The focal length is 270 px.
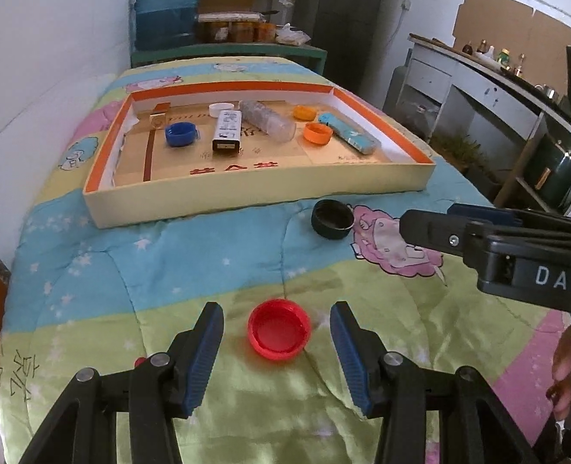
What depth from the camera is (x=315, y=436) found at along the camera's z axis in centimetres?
9.4

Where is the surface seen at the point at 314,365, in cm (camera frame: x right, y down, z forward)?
(1.5, 6.6, 11.9)

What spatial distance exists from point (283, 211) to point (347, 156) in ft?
0.389

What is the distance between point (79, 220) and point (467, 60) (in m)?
1.439

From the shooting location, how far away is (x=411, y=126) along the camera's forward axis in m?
1.427

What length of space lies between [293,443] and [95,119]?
428 millimetres

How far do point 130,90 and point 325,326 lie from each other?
0.506m

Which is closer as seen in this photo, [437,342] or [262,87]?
[437,342]

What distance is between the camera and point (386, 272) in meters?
0.166

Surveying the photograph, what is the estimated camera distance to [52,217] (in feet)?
0.501

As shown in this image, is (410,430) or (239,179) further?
(239,179)

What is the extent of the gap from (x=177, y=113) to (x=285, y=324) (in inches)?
11.40

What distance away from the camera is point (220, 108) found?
282mm

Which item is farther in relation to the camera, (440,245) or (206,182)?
(206,182)

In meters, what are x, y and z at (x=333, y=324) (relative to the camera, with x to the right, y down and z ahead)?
(0.021, 0.040, 0.109)

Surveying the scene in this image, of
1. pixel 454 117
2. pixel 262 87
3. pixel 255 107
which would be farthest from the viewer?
pixel 454 117

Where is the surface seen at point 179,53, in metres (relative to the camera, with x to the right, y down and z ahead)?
(-0.389, -0.671, 0.768)

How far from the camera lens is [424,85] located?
1.159m

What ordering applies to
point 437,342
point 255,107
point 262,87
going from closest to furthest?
point 437,342
point 255,107
point 262,87

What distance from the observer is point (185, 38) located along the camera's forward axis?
76.1 cm

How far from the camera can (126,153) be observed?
8.29 inches

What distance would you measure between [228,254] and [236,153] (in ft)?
0.374

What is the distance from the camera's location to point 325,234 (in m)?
0.177
